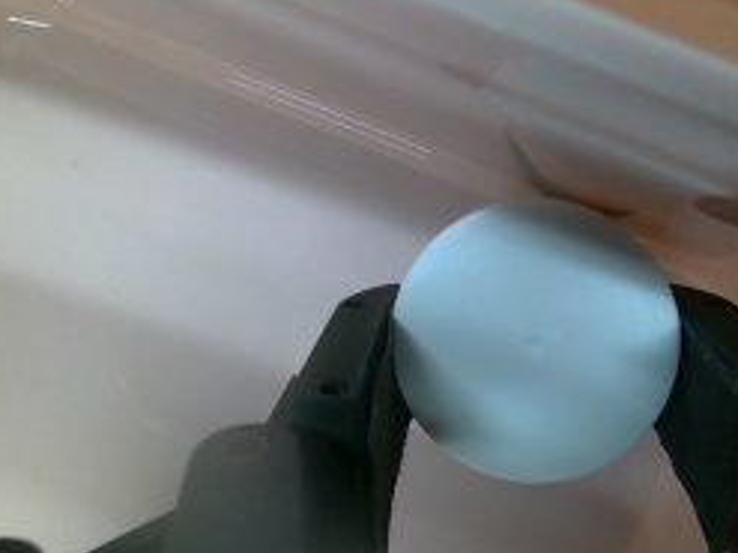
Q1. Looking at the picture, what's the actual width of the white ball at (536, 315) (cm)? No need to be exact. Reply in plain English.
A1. A grasp on the white ball at (536, 315) requires a jaw opening of about 4 centimetres.

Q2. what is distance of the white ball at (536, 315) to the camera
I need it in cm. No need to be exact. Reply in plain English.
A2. The white ball at (536, 315) lies at roughly 9 centimetres from the camera.

